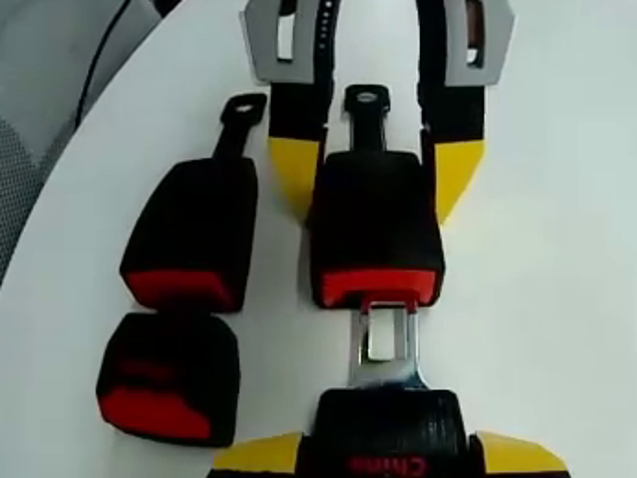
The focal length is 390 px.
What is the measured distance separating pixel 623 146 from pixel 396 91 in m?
0.169

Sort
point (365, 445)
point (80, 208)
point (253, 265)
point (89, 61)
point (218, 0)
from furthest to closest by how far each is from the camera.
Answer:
point (218, 0), point (89, 61), point (80, 208), point (253, 265), point (365, 445)

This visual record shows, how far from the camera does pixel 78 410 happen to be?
138 millimetres

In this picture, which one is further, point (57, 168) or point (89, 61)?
point (89, 61)

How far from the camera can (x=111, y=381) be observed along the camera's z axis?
0.117m

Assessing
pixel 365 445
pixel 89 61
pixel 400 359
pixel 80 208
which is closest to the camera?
pixel 365 445

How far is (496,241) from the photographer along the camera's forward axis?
0.174 meters

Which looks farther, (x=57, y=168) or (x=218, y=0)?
(x=218, y=0)

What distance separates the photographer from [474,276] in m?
0.165

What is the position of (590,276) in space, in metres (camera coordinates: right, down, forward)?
(0.133, 0.016, 0.159)

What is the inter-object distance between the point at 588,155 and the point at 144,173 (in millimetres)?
279

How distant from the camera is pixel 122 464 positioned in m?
0.125

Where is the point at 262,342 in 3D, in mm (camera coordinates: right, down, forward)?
(-23, 41, 153)

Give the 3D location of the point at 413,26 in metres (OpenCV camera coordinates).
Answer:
(0.077, -0.192, 0.305)

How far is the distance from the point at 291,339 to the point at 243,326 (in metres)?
0.021

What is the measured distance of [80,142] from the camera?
0.249 meters

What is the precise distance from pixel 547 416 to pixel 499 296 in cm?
5.7

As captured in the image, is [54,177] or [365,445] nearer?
[365,445]

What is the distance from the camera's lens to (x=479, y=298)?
0.158 meters

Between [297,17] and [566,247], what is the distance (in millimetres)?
163

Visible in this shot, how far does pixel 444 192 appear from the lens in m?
0.155

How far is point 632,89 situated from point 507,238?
0.251 meters

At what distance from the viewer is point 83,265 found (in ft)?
0.605
